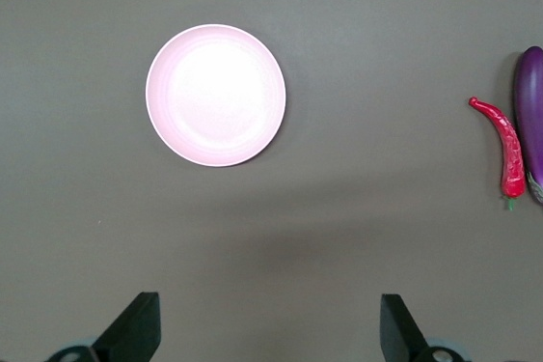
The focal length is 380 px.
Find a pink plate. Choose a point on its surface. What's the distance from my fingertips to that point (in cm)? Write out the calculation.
Where the fingertips would meet: at (271, 302), depth ≈ 16.4 cm
Pink plate: at (216, 89), depth ≈ 54.1 cm
Forward = object depth − fingertip depth = 54.1 − 16.4 = 37.7 cm
Right of the fingertips ≈ -10.4 cm
Down from the fingertips ≈ -16.5 cm
Distance = √(forward² + right² + down²) = √(37.7² + (-10.4)² + (-16.5)²) = 42.4 cm
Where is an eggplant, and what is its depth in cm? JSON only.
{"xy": [530, 74], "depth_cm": 50.3}
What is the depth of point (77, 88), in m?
0.549
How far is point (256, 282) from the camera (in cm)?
58.7
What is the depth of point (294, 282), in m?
0.586
